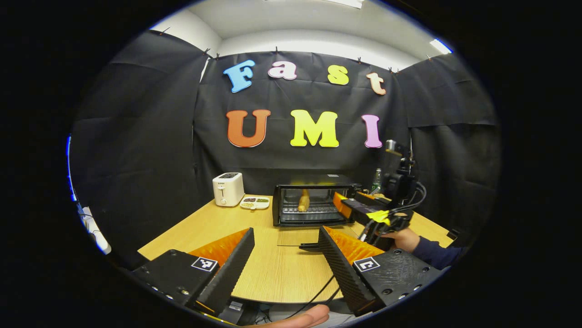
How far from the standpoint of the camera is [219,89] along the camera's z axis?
882mm

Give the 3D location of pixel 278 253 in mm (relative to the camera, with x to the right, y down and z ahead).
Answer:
(-34, 298, 372)

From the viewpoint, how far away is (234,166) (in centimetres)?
95.8

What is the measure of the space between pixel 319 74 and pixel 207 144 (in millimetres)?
1077

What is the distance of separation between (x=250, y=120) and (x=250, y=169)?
1.307ft

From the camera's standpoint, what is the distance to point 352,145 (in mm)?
976

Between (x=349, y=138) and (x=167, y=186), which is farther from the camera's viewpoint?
(x=349, y=138)

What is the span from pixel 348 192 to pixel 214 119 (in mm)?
996

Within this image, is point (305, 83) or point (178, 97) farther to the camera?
point (305, 83)

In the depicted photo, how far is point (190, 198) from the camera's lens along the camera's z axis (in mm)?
860

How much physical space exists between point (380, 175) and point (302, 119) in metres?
0.688

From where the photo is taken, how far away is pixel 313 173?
0.999 metres

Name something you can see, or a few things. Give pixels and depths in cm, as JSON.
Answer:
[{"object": "white toaster", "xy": [228, 189], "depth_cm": 66.2}, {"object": "black electric oven", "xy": [313, 184], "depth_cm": 51.3}]

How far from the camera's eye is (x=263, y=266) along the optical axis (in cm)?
30.6

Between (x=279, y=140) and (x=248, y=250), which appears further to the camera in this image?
(x=279, y=140)

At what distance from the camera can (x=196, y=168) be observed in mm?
922

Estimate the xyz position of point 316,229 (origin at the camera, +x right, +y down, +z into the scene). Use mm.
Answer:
(103, 275, 507)

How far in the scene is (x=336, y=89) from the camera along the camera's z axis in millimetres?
973
